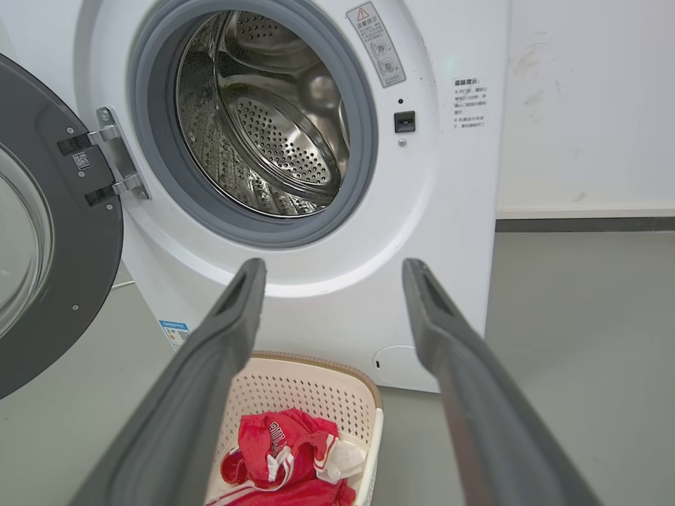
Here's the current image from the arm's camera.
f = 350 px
the point at column 613, row 346 vs the point at column 239, row 358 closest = the point at column 239, row 358
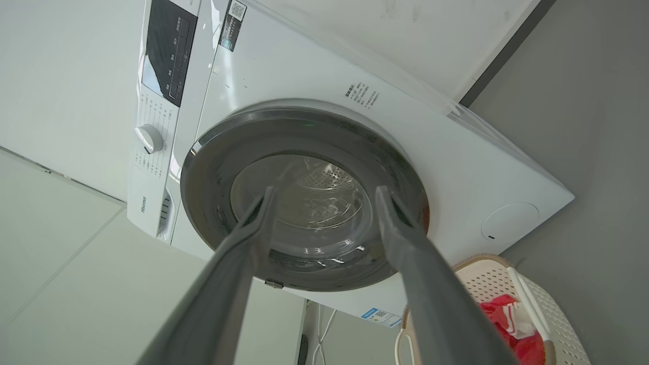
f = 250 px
the point at column 210, row 99 vs the point at column 403, row 350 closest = the point at column 210, row 99
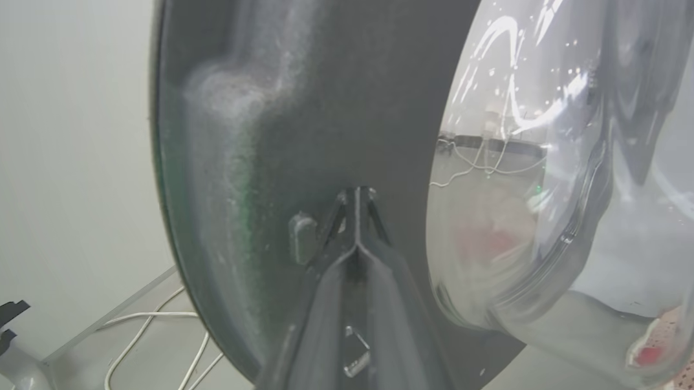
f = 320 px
the point at column 43, row 256 vs the point at column 531, row 372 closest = the point at column 531, row 372
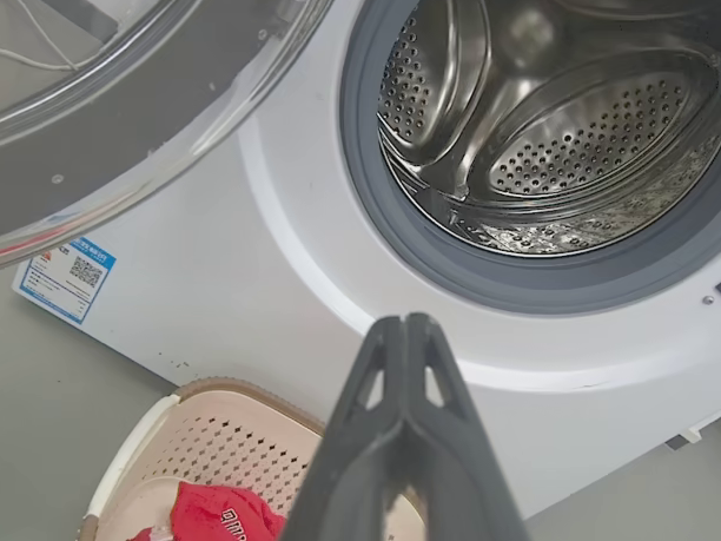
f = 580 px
the point at column 547, row 121 vs the point at column 265, row 185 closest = the point at column 265, row 185
